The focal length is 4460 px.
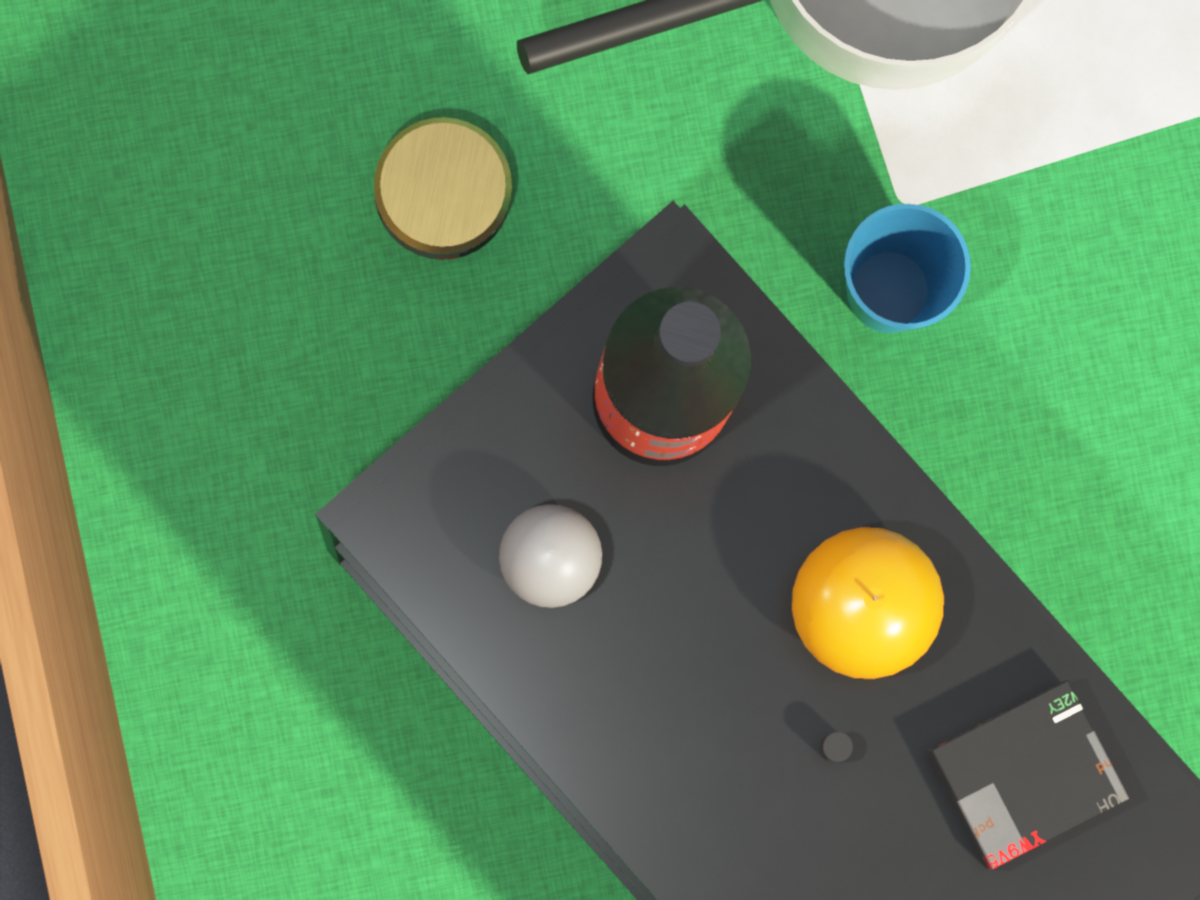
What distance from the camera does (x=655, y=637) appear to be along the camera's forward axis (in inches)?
97.74

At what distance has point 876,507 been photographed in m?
2.49

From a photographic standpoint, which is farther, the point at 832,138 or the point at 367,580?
the point at 832,138

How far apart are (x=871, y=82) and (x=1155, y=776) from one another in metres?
0.52

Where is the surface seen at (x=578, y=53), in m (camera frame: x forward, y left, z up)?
(2.675, 0.013, 0.238)

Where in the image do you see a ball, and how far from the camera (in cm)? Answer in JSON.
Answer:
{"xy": [550, 555], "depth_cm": 242.8}

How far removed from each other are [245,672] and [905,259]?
19.05 inches

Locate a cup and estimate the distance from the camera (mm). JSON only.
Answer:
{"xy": [905, 268], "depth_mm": 2782}

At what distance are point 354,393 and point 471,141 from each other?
17.2 centimetres

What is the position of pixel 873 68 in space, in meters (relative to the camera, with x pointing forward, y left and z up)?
(2.729, -0.167, 0.234)

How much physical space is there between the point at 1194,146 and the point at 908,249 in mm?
196

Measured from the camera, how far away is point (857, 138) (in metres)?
2.79

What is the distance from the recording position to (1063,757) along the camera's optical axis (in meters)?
2.46

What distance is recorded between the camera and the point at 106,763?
2548mm

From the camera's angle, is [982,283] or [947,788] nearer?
[947,788]

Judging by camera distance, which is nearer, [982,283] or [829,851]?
[829,851]

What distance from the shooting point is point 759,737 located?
2479 mm

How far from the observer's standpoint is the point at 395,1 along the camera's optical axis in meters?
2.79

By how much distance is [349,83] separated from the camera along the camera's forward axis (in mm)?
2785
